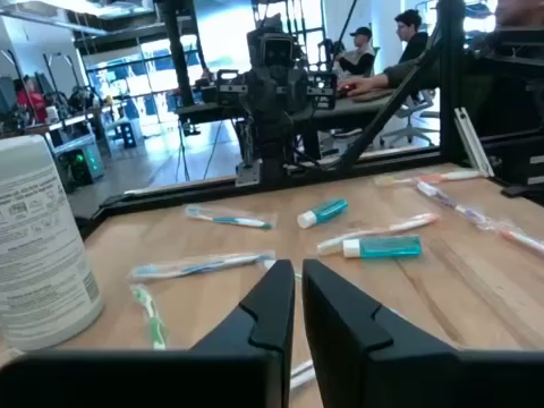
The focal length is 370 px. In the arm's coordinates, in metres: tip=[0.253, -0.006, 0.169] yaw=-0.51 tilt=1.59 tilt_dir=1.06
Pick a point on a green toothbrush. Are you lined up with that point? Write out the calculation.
Green toothbrush: pixel (142, 295)
Spot straight below the gripper: below the image
Error right in the image ≈ -0.184 m
Error up in the image ≈ 0.280 m
Image right, in the arm's axes = (cos(yaw), sin(yaw)) = (cos(-0.51), sin(-0.51)) = (0.873, -0.488)
Image up, in the arm's axes = (-sin(yaw), cos(yaw)) = (0.488, 0.873)
Move = error right × image right + error up × image up = -0.184 × (0.873, -0.488) + 0.280 × (0.488, 0.873) = (-0.024, 0.334) m
Goal = tip + move = (0.253, -0.006) + (-0.024, 0.334) = (0.229, 0.328) m
Length of the move = √((-0.024)² + 0.334²) = 0.335 m
Lined up (within 0.02 m)? 0.335 ≥ 0.02, so no
